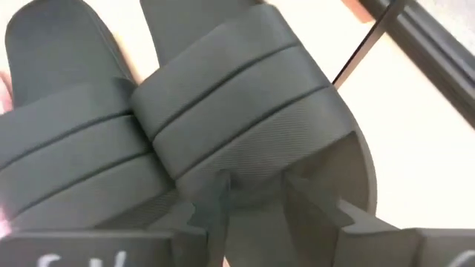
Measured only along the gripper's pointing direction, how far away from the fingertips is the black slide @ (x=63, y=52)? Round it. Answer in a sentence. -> To be level with the black slide @ (x=63, y=52), the gripper must still advance 12 cm.
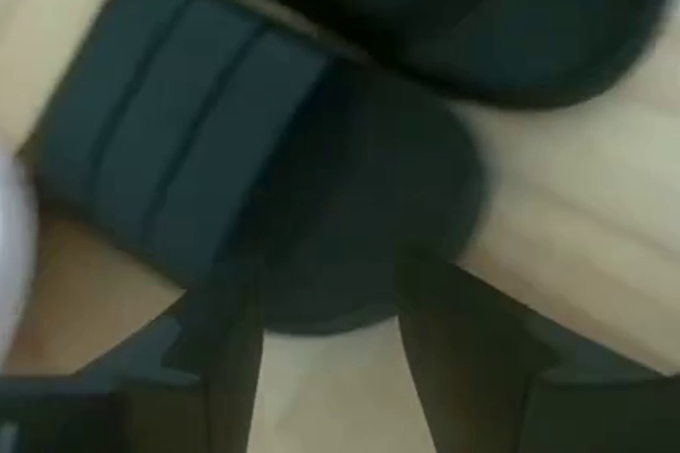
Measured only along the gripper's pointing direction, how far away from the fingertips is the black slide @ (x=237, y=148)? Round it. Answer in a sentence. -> To be level with the black slide @ (x=237, y=148), the gripper must still advance 5 cm.
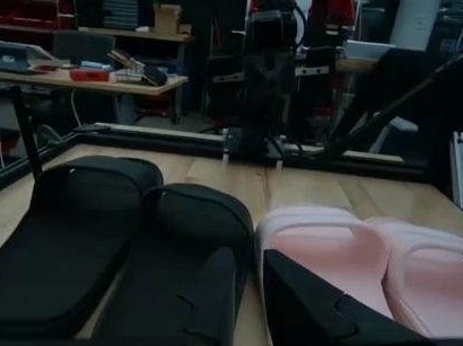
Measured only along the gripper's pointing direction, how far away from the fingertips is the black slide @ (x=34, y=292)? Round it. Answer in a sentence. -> To be level with the black slide @ (x=34, y=292), the gripper must still advance 12 cm.
